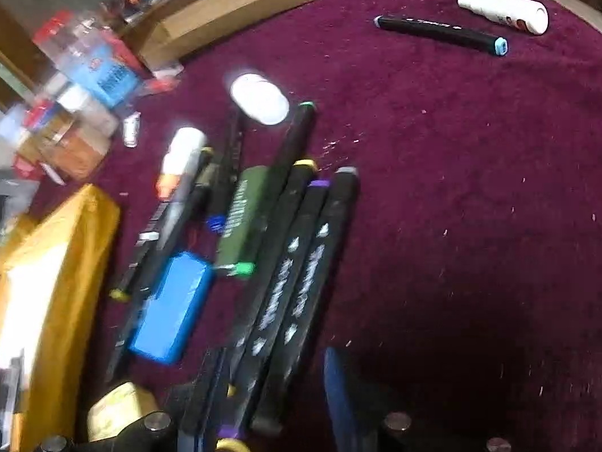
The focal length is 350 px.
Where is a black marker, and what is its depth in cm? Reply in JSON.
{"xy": [454, 35], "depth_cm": 21.3}
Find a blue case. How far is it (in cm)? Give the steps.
Pixel: (170, 315)
Edge pixels: (151, 358), (195, 255)
Size in the image = sqrt((195 - 151)^2 + (358 - 255)^2) = 112 px
Actual size: about 6.9 cm
Depth = focal length * actual size / size in the image = 350 * 6.9 / 112 = 21.6 cm
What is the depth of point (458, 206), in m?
0.16
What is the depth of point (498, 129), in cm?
16.7
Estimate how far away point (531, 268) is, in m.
0.13
